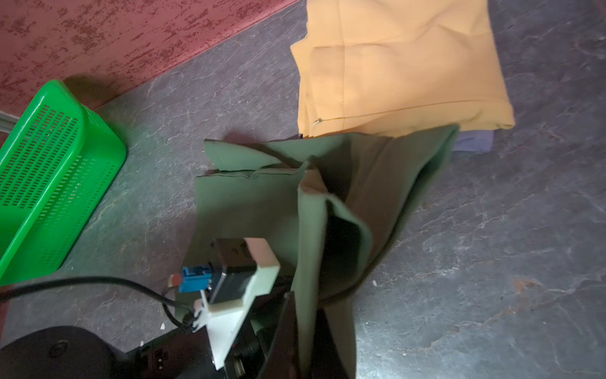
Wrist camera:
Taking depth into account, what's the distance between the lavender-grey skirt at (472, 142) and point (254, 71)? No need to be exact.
roughly 338 millimetres

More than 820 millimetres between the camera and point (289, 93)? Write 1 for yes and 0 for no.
0

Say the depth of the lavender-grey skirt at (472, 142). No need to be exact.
roughly 221 millimetres

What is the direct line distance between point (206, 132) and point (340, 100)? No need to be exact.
roughly 267 millimetres

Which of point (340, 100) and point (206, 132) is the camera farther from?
point (206, 132)

